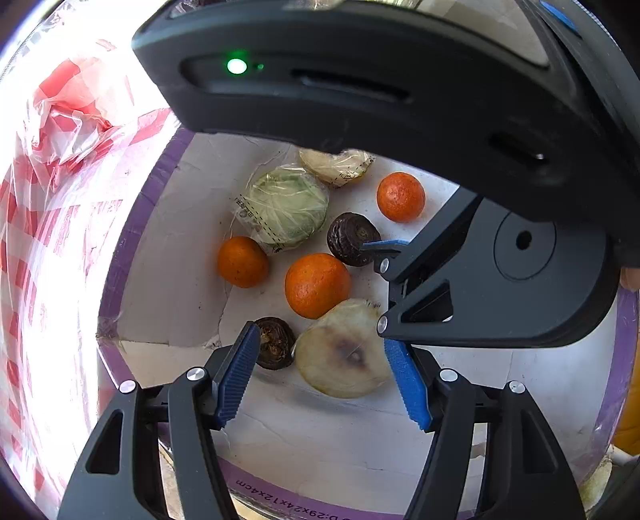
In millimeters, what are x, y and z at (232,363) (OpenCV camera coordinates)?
(-32, 35, 81)

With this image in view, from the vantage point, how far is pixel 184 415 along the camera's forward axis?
0.168 feet

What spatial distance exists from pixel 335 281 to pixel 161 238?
11.0 centimetres

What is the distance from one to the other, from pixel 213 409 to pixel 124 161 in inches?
7.74

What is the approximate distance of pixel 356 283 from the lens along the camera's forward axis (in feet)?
0.59

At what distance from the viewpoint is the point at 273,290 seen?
193 mm

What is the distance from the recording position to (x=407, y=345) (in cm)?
9.4

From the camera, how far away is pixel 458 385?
6.7cm

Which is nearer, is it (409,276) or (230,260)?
(409,276)

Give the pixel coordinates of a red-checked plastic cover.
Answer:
(60, 159)

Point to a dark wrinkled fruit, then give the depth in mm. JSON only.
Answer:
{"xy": [276, 341], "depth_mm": 160}

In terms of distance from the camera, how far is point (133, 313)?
0.353 ft

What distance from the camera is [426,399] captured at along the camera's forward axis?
6.7 centimetres

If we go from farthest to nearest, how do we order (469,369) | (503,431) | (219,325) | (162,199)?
1. (219,325)
2. (469,369)
3. (162,199)
4. (503,431)

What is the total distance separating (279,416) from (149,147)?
196mm

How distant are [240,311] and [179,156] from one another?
0.419 ft

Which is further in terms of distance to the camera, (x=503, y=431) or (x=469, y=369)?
(x=469, y=369)

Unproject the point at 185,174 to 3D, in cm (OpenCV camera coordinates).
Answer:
(-8.7, -5.9, 13.4)

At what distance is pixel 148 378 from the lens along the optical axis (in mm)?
91
